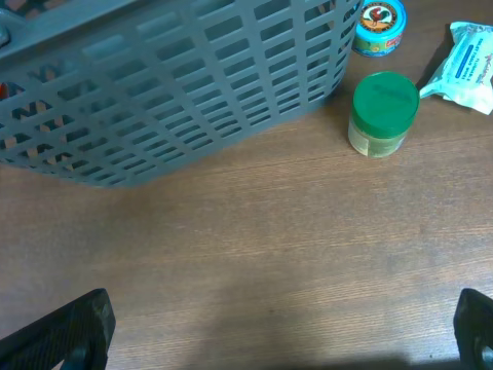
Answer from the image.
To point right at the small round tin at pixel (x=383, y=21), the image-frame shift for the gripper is up.
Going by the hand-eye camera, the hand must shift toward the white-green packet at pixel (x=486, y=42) up.
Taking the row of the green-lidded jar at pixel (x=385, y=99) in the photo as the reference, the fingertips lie below it.
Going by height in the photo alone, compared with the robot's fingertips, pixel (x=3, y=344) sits lower.
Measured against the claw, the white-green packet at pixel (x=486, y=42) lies right.
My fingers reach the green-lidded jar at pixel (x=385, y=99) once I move 100 millimeters right, 9 millimeters up and 272 millimeters forward.
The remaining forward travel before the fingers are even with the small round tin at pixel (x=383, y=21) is 404 millimeters.
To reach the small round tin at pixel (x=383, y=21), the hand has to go right.
